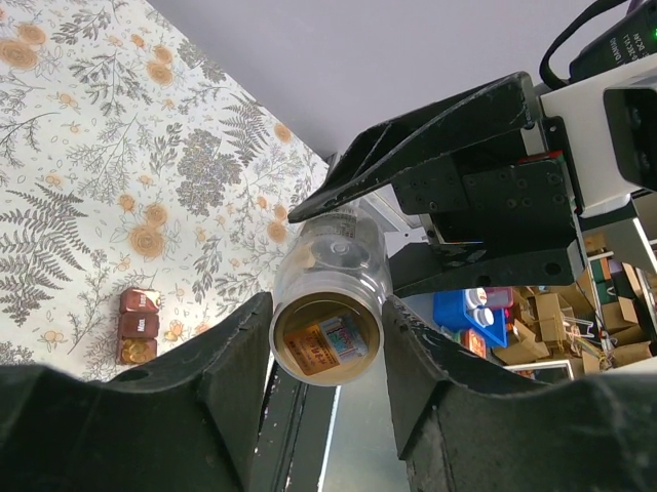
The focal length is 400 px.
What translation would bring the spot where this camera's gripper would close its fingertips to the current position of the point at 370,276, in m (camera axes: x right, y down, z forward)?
(0.017, -0.009, 0.001)

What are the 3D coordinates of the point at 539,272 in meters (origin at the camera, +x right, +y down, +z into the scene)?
(0.102, 0.011, 0.195)

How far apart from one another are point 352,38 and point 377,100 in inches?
4.94

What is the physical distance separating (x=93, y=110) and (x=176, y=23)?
0.290m

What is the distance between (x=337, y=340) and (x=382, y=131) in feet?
0.450

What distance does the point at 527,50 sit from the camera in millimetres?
654

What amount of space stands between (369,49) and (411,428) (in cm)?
71.7

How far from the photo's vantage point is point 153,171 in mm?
549

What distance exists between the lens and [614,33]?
205mm

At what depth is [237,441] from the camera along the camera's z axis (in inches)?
3.74

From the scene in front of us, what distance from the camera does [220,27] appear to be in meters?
0.702

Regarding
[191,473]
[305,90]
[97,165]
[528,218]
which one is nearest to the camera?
[191,473]

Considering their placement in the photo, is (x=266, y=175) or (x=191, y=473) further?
(x=266, y=175)

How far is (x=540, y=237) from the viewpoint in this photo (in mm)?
201

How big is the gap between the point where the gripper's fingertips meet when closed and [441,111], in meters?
0.115

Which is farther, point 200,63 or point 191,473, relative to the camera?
point 200,63

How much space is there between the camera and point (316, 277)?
13.9 cm

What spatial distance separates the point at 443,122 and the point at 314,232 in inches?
3.05

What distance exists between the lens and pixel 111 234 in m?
0.482

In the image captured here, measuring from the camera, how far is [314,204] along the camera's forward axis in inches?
7.84

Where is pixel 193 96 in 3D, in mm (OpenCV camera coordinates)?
(-220, -247, 643)

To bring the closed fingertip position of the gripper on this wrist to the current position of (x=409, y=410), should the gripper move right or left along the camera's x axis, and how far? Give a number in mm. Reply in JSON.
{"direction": "right", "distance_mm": 21}

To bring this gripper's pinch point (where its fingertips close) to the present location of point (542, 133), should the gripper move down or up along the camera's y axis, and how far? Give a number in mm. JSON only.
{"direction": "up", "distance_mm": 73}

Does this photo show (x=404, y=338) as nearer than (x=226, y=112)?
Yes

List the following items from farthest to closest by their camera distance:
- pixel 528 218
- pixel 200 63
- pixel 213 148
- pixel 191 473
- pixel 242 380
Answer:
pixel 200 63, pixel 213 148, pixel 528 218, pixel 242 380, pixel 191 473

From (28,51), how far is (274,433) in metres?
0.577

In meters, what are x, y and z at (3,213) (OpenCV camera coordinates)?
(-0.339, -0.037, 0.411)
